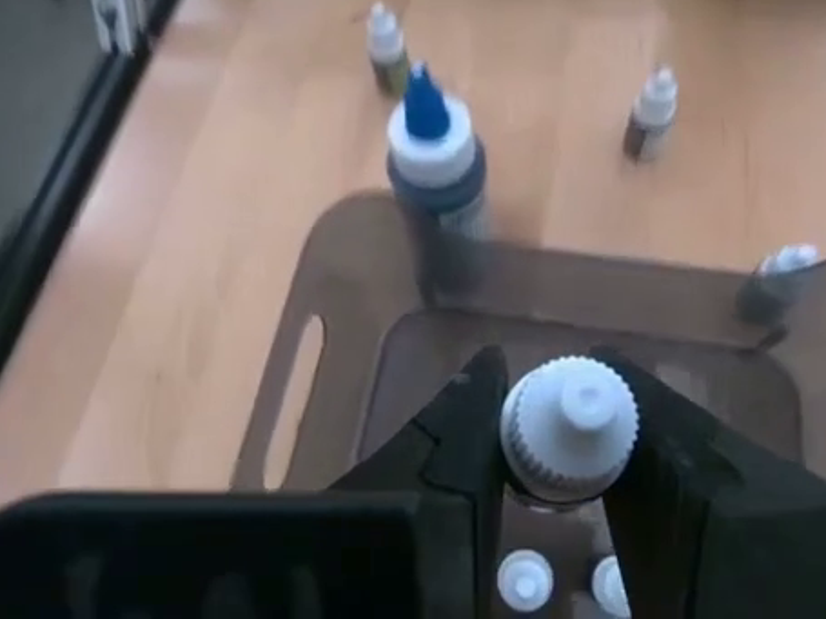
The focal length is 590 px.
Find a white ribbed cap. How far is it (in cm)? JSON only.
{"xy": [383, 31], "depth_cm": 27.9}
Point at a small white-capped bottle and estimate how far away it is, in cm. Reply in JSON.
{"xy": [654, 109], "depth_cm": 25.9}
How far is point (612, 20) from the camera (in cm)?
32.6
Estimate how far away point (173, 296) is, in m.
0.277
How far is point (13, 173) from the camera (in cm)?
30.7
